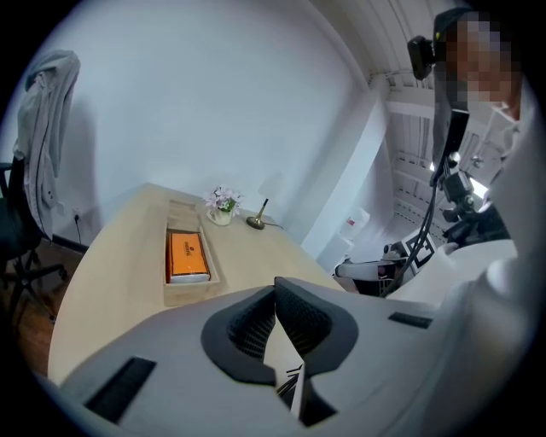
Question: Point to any container, then give the depth in centimetres.
Answer: [182, 212], 42.5 cm

Question: Say which is more distant from the camera: the point at [376, 146] or the point at [357, 248]. Reply in plain English.
Answer: Given the point at [376, 146] and the point at [357, 248], the farther one from the lens is the point at [357, 248].

Question: Is distance camera to the point at [294, 302] smaller than 18 cm? Yes or no?
Answer: Yes.

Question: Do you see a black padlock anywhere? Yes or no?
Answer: No.

